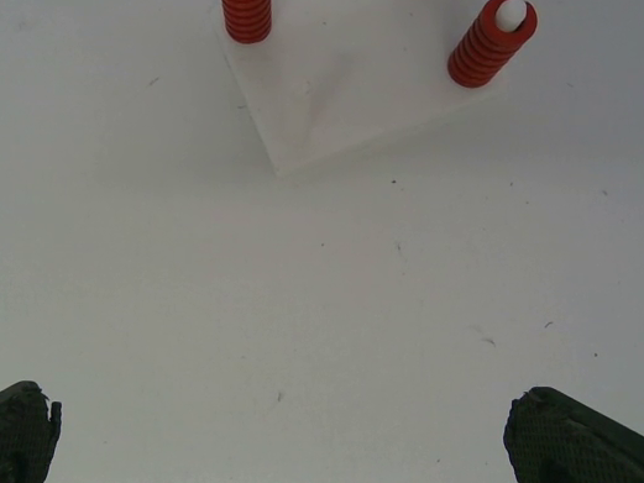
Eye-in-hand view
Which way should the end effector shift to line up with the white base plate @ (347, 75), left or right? right
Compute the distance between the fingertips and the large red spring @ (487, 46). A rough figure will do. around 25 centimeters
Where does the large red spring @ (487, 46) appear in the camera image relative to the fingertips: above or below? above
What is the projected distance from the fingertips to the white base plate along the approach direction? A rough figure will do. around 25 centimeters
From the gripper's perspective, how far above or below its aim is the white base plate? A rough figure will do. 3 centimeters up
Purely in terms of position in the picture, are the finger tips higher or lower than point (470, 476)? higher
